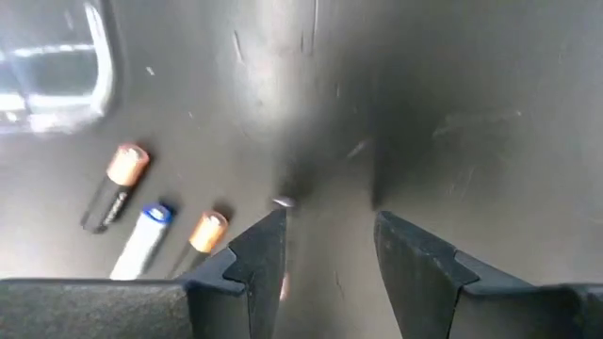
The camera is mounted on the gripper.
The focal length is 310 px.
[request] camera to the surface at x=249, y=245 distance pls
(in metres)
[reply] 0.075 metres
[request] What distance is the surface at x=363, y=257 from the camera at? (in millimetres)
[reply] 129 millimetres
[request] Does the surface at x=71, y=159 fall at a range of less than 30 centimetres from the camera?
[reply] yes
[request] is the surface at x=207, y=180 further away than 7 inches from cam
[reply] no
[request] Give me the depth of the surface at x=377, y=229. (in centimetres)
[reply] 10.3 centimetres
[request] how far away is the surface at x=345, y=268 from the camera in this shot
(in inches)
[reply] 5.2 inches
